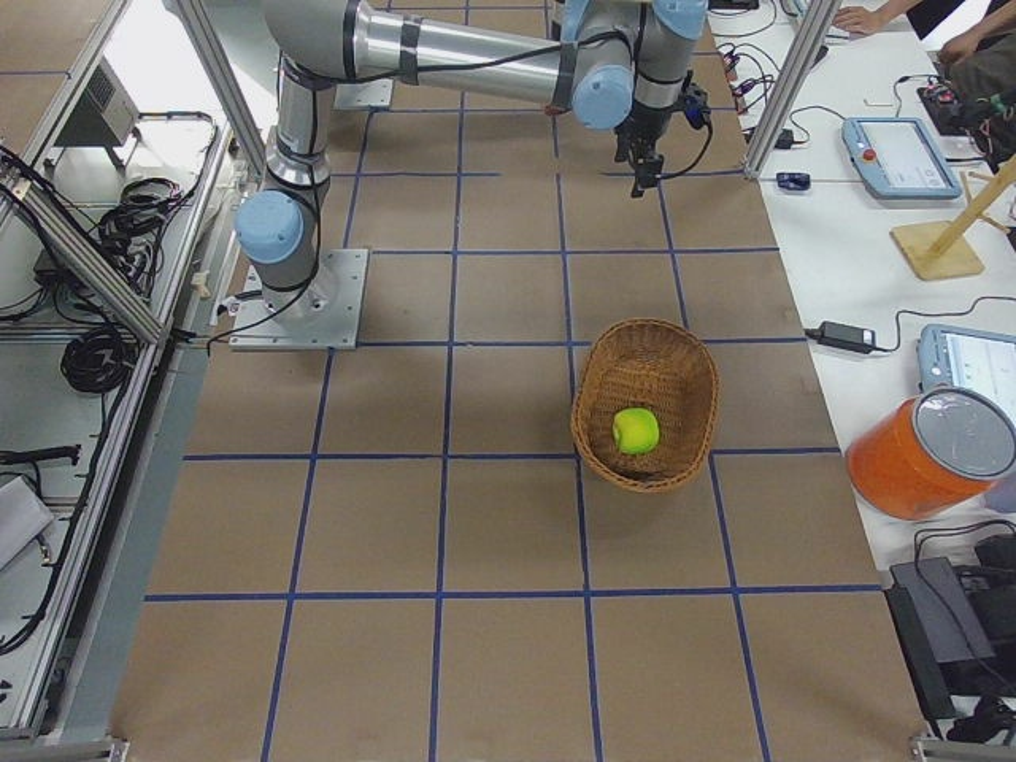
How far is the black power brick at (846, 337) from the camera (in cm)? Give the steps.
Real size ~ 12.2 cm
Endpoints: (817, 331), (875, 343)
Apparent size = sqrt((875 - 817)**2 + (343 - 331)**2) = 59 px
Focal length ~ 580 px
Depth = focal length * real size / apparent size = 580 * 12.2 / 59 = 119.9 cm
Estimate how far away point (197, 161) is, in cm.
240.0
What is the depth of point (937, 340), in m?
1.221
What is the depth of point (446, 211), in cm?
136.4
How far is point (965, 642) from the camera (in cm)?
88.7
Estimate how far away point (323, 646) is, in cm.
91.1
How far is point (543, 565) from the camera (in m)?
0.969
